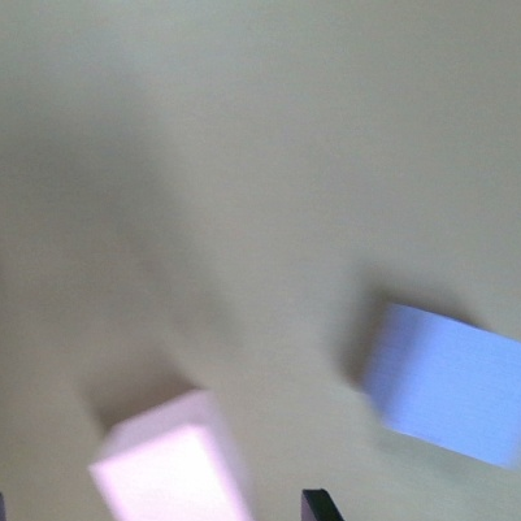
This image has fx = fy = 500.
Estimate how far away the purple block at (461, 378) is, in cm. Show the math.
True span ~ 6.0 cm
Endpoints: (438, 446), (479, 328)
Span in pixels = sqrt((479 - 438)**2 + (446 - 328)**2) = 125 px
Depth = focal length * true span / span in pixels = 500 * 6.0 / 125 = 24.0 cm
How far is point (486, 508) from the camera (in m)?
0.303
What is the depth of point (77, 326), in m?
0.313
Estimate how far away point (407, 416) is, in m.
0.241
